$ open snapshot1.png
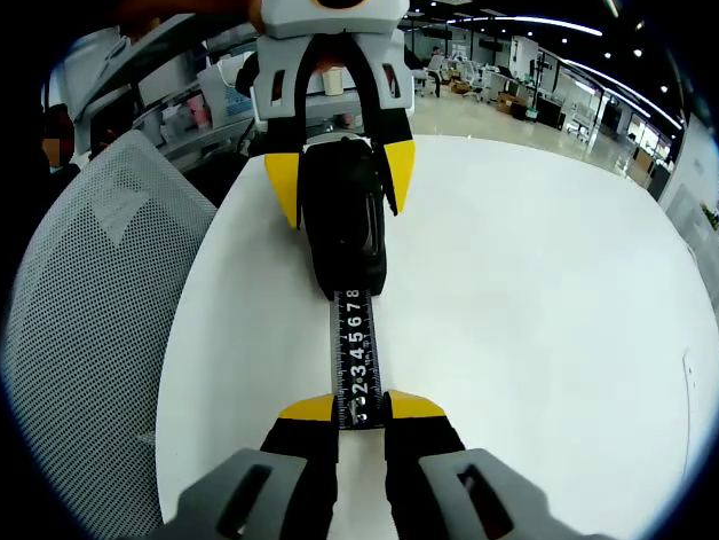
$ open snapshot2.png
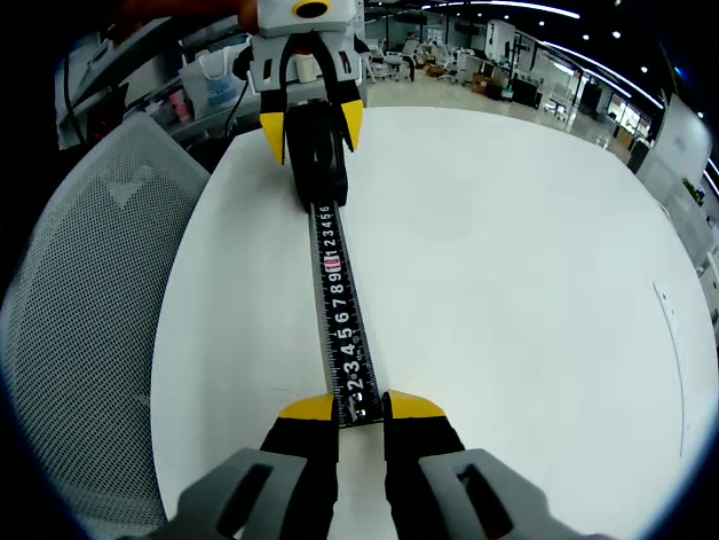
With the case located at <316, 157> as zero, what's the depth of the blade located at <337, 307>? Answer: -2.7 cm
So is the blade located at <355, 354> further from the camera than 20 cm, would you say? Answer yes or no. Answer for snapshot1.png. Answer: No
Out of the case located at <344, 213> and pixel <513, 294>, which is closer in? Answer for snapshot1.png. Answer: The case located at <344, 213>
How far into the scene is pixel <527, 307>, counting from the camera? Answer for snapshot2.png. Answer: 14.6 cm
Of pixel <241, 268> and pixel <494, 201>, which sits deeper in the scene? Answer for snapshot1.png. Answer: Pixel <494, 201>
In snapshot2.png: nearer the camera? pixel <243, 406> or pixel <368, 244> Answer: Pixel <243, 406>
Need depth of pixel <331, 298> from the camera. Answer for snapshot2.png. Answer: 15.0 cm
